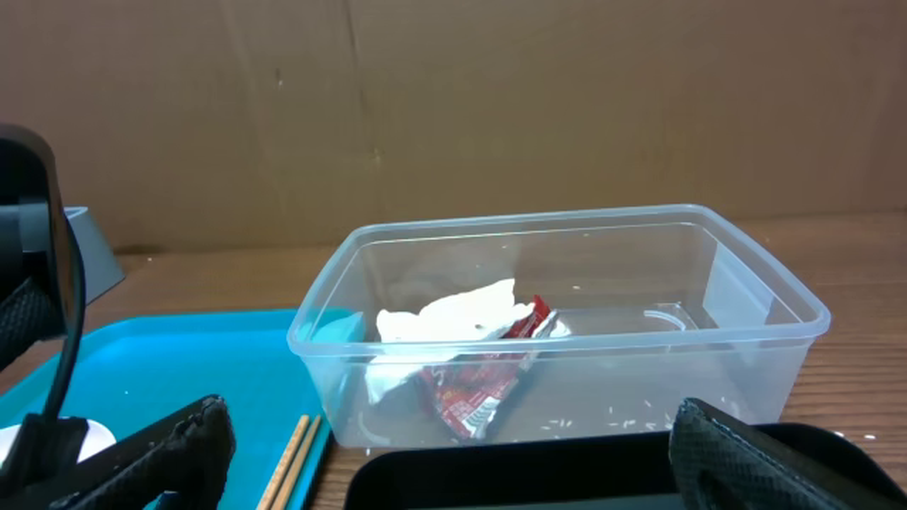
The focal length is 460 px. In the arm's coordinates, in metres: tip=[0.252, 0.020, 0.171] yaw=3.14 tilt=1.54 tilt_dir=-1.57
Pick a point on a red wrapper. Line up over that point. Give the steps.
Red wrapper: at (482, 376)
Where the gripper would land: below the picture
Error right in the picture ~ 0.008 m
Error up in the picture ~ 0.148 m
Picture right, in the arm's axes = (cos(yaw), sin(yaw)) = (cos(3.14), sin(3.14)) = (-1.000, 0.002)
Picture up, in the arm's axes = (-sin(yaw), cos(yaw)) = (-0.002, -1.000)
Move = error right * picture right + error up * picture up = 0.008 * (-1.000, 0.002) + 0.148 * (-0.002, -1.000) = (-0.008, -0.148) m
New position = tip + move = (0.252, 0.020) + (-0.008, -0.148) = (0.244, -0.128) m
Distance to move = sqrt((-0.008)**2 + (-0.148)**2) = 0.148 m
Lined up before the move (within 0.02 m)? 0.148 >= 0.02, so no
